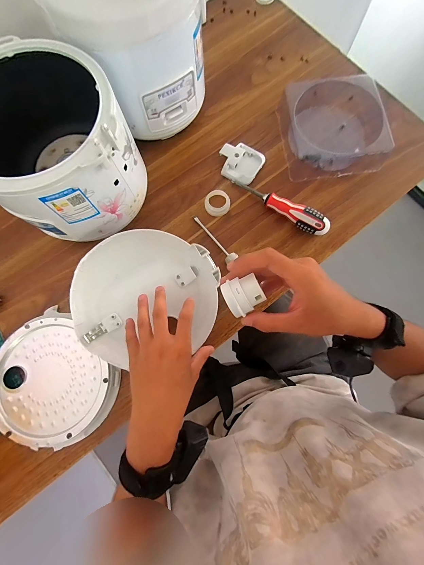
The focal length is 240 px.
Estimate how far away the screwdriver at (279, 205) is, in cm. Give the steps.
Edges: (230, 181), (329, 221)
Actual span across the view ≈ 18.4 cm
Span in pixels = √((329 - 230)² + (221 - 181)²) = 107 px
Distance from the camera = focal length × actual span / span in pixels = 240 × 18.4 / 107 = 41.3 cm
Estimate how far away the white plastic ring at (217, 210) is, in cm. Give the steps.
Edges: (217, 189), (217, 217)
Actual span across the view ≈ 5.0 cm
Span in pixels = 217 - 189 = 28 px
Distance from the camera = focal length × actual span / span in pixels = 240 × 5.0 / 28 = 42.9 cm
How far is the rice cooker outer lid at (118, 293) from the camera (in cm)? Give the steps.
Edges: (69, 299), (218, 299)
Actual span across the view ≈ 22.4 cm
Span in pixels = 218 - 69 = 149 px
Distance from the camera = focal length × actual span / span in pixels = 240 × 22.4 / 149 = 36.1 cm
